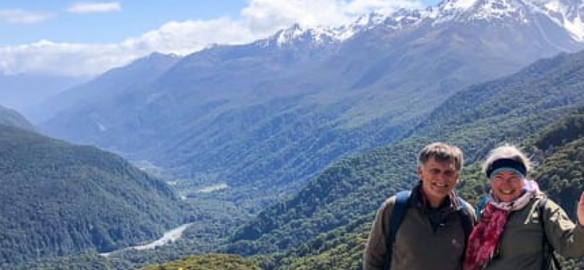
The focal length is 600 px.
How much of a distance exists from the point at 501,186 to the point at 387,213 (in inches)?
32.1

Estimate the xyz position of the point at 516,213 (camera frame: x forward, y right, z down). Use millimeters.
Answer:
(3776, 1458, 511)

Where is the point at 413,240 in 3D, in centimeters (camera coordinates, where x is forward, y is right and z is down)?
(406, 84, 73)

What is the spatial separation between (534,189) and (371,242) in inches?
47.3

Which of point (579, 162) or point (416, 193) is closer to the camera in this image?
point (416, 193)

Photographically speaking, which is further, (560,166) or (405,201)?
(560,166)

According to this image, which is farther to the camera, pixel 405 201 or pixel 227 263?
pixel 227 263

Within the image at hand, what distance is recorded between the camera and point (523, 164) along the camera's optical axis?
3822 millimetres

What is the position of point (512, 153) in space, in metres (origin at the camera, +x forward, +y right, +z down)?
(3.87, 1.47, 0.13)

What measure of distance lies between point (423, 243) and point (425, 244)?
0.07 feet

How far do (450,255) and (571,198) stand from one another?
7331 centimetres

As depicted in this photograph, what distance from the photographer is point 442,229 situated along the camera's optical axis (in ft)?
13.3

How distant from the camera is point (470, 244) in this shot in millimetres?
3995

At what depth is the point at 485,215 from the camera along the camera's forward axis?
3912mm

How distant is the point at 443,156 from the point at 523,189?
0.56 m

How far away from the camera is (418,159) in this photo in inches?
165

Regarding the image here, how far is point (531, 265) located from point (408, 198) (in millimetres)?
920

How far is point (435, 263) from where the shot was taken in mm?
4028

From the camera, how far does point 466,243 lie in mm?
4054

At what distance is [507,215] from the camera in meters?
3.77

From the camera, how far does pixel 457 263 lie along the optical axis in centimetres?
403
